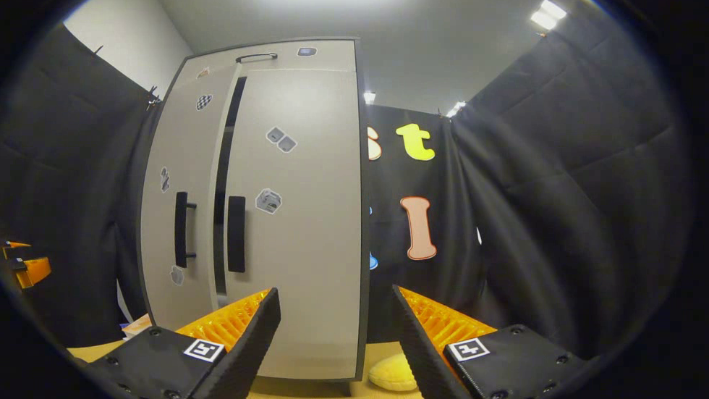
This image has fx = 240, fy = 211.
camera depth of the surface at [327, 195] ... 40.5 cm
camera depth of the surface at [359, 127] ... 42.6 cm
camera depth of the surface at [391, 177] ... 104.0 cm
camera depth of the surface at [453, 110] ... 131.8 cm
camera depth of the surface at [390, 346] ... 80.1 cm
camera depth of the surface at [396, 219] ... 96.9 cm
